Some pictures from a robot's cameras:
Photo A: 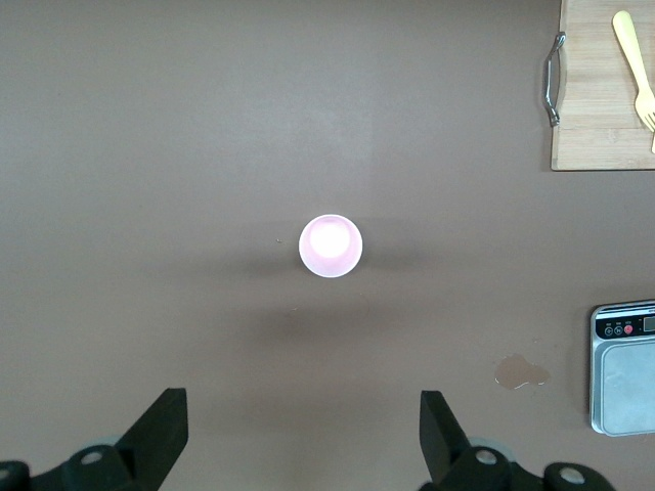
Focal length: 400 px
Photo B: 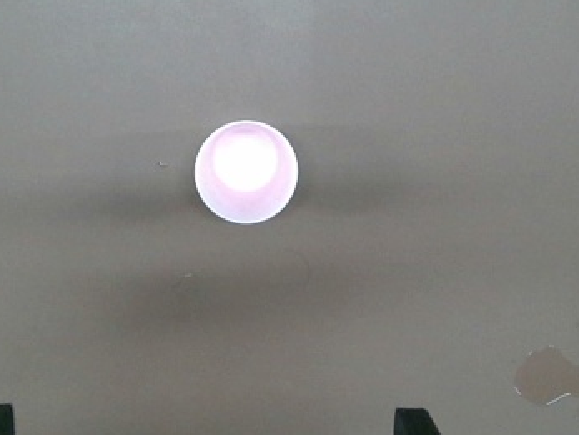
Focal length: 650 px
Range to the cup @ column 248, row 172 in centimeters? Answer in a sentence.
I'd estimate 54.6 centimeters.

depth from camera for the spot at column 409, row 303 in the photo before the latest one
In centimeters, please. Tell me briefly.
Somewhere near 57.5 centimeters.

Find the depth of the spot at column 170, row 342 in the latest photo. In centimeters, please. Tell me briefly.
58.3 centimeters.

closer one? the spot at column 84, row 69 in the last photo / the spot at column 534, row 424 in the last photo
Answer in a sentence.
The spot at column 84, row 69 in the last photo is closest.

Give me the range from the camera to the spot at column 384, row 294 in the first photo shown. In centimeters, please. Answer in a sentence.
It's roughly 57.2 centimeters from the lens.

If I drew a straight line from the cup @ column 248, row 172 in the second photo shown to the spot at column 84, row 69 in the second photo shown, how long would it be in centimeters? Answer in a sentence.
It comes to 16.2 centimeters.

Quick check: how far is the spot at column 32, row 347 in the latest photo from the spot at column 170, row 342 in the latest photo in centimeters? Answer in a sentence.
The distance is about 12.4 centimeters.

